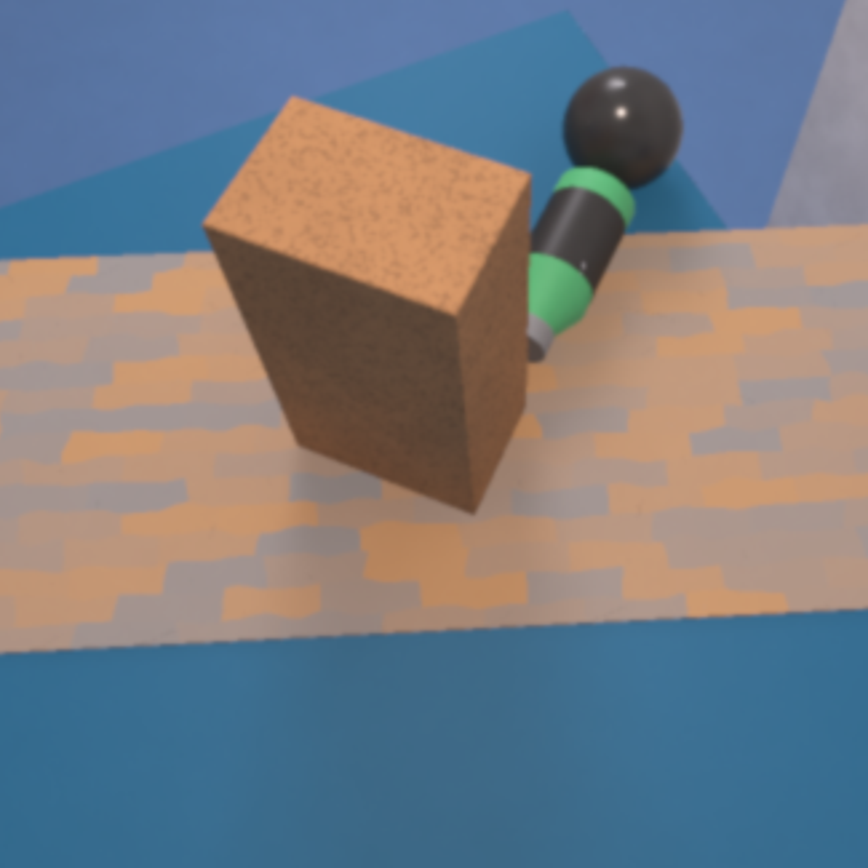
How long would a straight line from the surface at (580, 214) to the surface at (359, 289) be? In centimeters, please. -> 22.3
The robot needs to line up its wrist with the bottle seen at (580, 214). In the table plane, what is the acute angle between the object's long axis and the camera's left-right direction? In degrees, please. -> 64
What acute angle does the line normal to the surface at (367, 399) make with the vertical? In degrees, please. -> 90
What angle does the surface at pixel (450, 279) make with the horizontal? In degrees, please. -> 0
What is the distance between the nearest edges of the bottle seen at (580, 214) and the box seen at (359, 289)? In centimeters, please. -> 2.1
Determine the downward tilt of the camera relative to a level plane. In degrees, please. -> 63
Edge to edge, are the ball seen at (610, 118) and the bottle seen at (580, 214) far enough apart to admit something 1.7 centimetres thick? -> No
